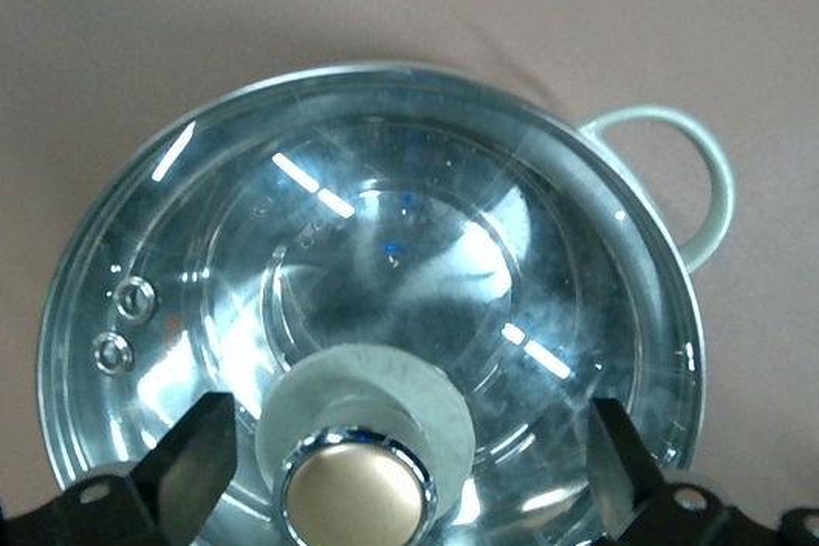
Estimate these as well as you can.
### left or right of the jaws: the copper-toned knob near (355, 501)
Left

